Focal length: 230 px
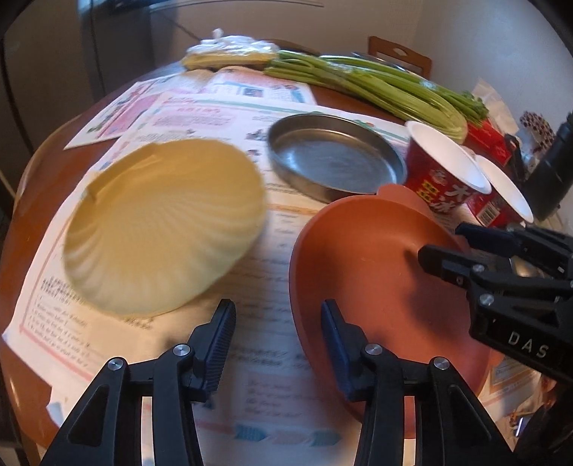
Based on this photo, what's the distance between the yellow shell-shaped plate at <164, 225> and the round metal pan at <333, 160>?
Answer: 16.7cm
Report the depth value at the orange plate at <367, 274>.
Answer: 14.7cm
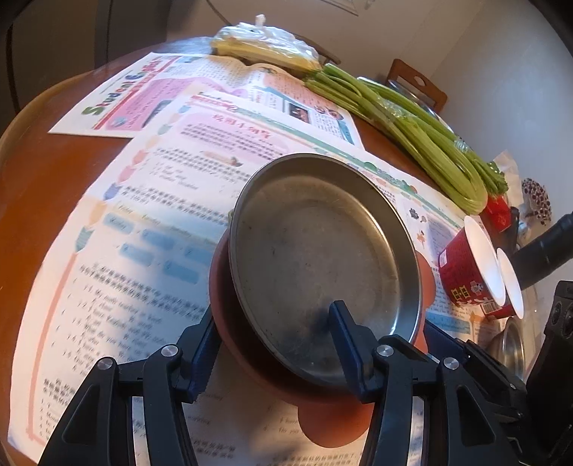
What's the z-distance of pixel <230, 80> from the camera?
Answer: 26.9cm
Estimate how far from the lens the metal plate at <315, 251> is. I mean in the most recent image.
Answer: 13.5cm
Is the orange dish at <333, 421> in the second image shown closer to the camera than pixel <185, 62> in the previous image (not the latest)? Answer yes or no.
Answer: yes
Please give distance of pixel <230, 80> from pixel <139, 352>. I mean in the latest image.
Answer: 32.9cm
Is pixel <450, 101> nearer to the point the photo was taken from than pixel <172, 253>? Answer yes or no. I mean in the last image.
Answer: no
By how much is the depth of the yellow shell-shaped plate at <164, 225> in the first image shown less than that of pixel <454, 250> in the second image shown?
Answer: 5.2cm
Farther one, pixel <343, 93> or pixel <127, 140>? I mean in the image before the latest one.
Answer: pixel <343, 93>
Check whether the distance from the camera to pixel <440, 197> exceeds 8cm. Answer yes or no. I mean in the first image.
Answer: yes
